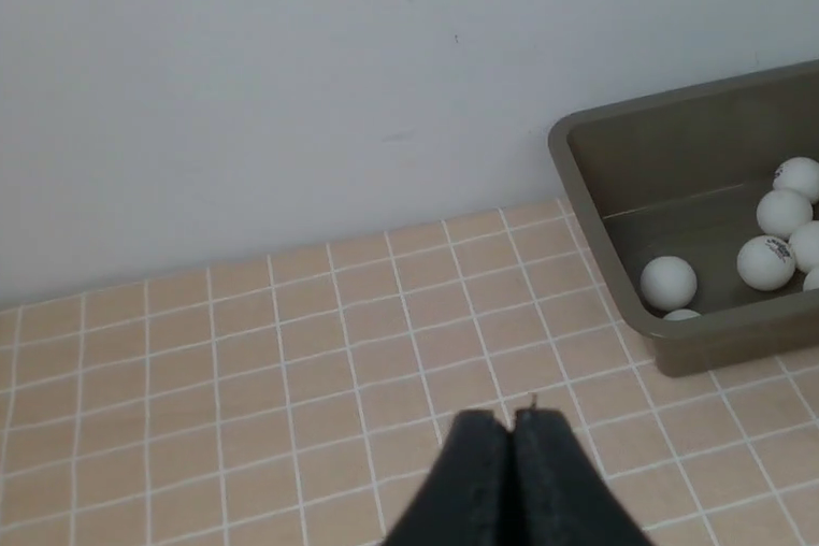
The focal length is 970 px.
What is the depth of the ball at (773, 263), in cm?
66.9
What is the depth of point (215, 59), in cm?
66.5
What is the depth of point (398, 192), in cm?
79.0
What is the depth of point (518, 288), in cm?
74.7
